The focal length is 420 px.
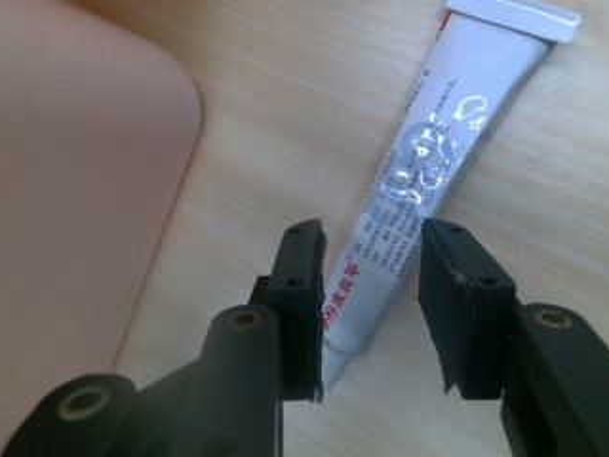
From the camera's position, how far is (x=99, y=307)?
0.143m

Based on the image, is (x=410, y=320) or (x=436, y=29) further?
(x=410, y=320)

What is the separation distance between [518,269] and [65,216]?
12.8cm

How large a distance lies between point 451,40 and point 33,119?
3.98 inches

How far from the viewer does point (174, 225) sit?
158 mm

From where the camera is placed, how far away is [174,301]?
6.50 inches

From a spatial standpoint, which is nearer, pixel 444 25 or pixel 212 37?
pixel 444 25

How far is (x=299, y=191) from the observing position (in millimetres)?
140

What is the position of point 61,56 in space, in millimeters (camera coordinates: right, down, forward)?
(-49, -35, 88)

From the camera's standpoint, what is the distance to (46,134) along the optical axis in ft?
0.297

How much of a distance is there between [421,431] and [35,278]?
130 mm

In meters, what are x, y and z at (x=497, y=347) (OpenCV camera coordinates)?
(0.035, 0.021, 0.072)

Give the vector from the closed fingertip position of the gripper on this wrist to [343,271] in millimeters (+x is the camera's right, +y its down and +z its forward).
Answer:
(-6, 6, 13)

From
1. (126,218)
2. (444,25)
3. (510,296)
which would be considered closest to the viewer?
(510,296)

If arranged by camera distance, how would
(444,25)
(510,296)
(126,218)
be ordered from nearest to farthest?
(510,296) → (444,25) → (126,218)

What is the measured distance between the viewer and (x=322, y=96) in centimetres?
13.1

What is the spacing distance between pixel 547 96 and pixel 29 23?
0.124 metres

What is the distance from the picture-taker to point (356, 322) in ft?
0.394

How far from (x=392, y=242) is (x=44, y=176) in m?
0.082

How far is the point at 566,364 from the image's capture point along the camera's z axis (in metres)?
0.055

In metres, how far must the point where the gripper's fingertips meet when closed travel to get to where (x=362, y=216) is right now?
0.013

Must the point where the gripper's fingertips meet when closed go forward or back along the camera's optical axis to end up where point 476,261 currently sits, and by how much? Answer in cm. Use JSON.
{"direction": "back", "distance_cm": 3.4}

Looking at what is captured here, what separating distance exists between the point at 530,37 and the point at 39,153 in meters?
0.119

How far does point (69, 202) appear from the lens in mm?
106

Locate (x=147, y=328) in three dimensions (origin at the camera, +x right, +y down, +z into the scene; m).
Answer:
(-0.063, 0.040, 0.172)

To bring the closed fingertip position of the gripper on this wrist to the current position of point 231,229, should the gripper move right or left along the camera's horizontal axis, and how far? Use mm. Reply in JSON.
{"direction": "left", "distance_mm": 44}

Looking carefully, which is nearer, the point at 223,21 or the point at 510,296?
the point at 510,296
